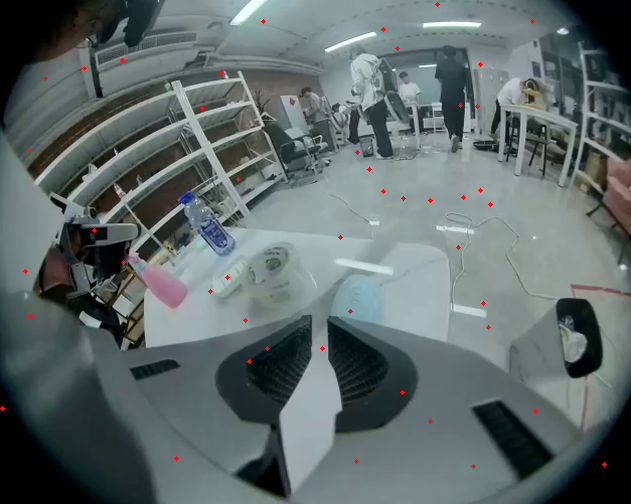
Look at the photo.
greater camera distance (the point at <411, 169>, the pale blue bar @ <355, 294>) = point at <411, 169>
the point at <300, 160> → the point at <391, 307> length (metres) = 3.4
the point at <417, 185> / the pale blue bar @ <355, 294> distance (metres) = 1.4
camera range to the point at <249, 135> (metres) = 2.1
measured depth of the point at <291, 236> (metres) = 0.4
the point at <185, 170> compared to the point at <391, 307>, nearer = point at <391, 307>
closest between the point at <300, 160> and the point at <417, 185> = point at <417, 185>
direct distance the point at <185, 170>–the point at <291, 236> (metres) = 2.5
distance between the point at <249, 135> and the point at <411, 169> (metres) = 2.6
